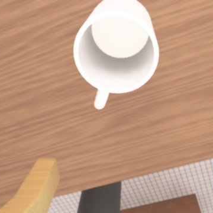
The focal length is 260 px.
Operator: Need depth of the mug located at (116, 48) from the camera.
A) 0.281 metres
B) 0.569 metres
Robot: A) 0.281 metres
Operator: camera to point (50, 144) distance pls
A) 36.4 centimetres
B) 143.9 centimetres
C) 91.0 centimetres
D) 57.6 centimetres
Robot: A) 36.4 centimetres
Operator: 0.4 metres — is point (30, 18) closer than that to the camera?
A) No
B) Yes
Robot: B) Yes
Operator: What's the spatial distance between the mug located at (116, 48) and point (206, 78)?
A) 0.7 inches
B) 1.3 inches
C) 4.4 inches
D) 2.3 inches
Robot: C) 4.4 inches
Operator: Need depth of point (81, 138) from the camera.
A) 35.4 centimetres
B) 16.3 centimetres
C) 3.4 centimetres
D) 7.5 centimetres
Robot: A) 35.4 centimetres
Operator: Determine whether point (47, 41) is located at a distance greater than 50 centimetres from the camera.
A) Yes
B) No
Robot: B) No
